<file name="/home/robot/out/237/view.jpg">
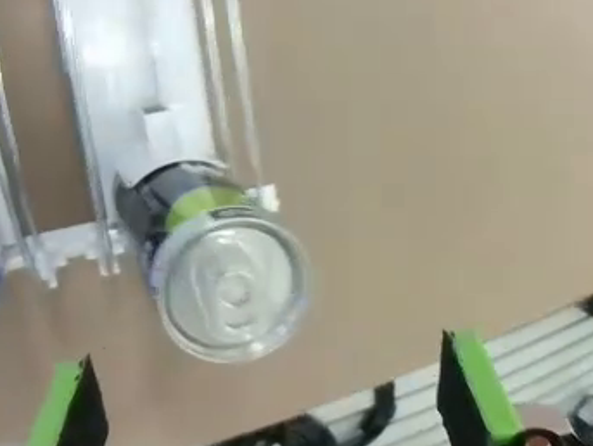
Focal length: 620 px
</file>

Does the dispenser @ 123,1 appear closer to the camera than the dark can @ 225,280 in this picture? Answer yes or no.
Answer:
no
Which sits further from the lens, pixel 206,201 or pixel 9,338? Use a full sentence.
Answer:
In this photo, of pixel 9,338 and pixel 206,201, the more distant one is pixel 9,338.
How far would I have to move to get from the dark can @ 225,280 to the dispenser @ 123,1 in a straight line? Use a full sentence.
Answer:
The 3D distance between the dark can @ 225,280 and the dispenser @ 123,1 comes to 175 mm.
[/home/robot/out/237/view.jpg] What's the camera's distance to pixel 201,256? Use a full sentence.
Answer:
Pixel 201,256 sits 203 mm from the camera.
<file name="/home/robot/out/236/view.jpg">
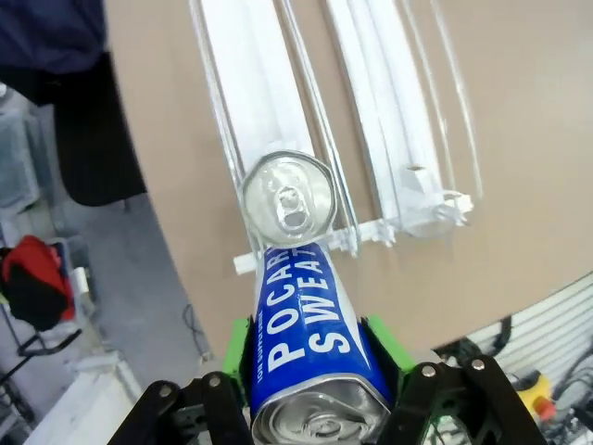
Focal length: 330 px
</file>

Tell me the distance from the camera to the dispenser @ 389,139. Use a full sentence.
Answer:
Along the camera's viewing axis, the dispenser @ 389,139 is 299 mm out.
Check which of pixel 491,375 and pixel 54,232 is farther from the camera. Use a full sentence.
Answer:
Looking at pixel 491,375 and pixel 54,232, the one further back is pixel 54,232.
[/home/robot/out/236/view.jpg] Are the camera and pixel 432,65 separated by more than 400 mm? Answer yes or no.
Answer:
no
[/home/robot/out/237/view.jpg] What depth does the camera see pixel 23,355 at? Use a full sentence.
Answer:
Pixel 23,355 is at a depth of 339 mm.
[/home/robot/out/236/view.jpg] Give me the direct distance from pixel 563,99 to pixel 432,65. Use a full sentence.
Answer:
The vector from pixel 563,99 to pixel 432,65 has a length of 196 mm.
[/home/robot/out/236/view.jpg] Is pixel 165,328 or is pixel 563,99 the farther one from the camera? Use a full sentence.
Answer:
Comparing how far pixel 165,328 and pixel 563,99 are from the camera, the farther is pixel 165,328.
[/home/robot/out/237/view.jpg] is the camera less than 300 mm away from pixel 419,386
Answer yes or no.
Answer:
no
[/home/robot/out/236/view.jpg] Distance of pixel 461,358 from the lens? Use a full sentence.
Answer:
Measured from the camera, pixel 461,358 is 504 mm away.
